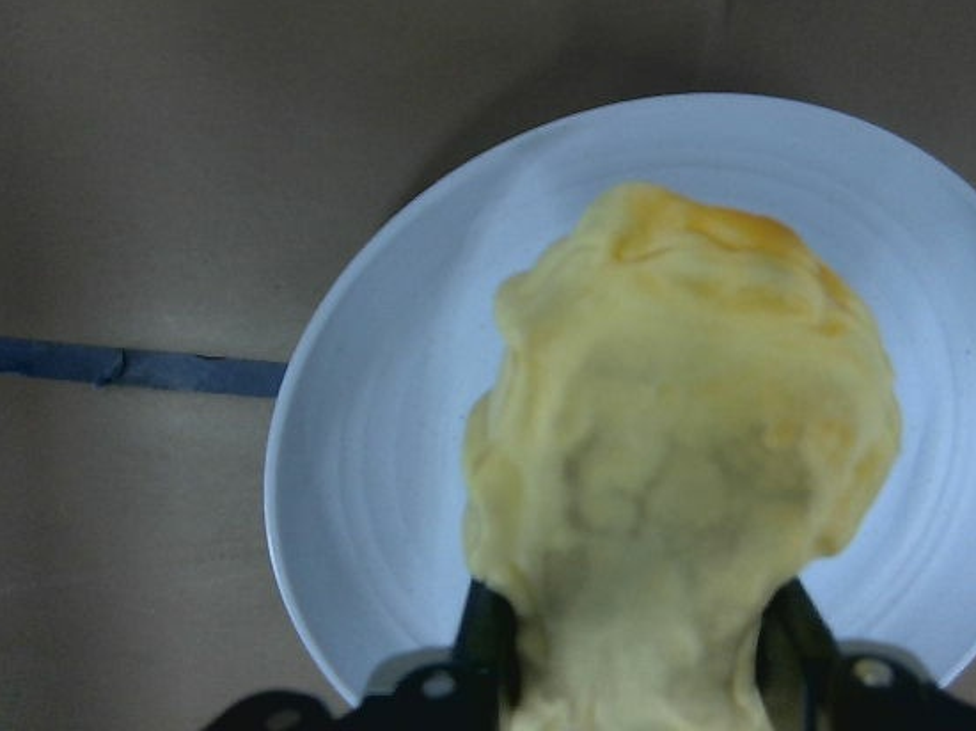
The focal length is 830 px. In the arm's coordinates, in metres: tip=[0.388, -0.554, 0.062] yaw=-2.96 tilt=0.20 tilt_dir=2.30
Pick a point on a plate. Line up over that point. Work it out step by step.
Plate: pixel (398, 353)
Going straight down, the gripper lands at: (630, 602)
Offset right in the picture ≈ -0.046 m
Offset up in the picture ≈ 0.035 m
Picture right, in the arm's axes = (cos(yaw), sin(yaw)) = (cos(-2.96), sin(-2.96)) = (-0.984, -0.181)
Picture up, in the arm's axes = (-sin(yaw), cos(yaw)) = (0.181, -0.984)
Move = offset right × picture right + offset up × picture up = -0.046 × (-0.984, -0.181) + 0.035 × (0.181, -0.984) = (0.052, -0.026) m
Target = tip + move = (0.388, -0.554) + (0.052, -0.026) = (0.440, -0.580) m
Distance to move = √(0.052² + (-0.026)²) = 0.058 m
Lined up before the move (within 0.02 m)? 0.058 ≥ 0.02, so no
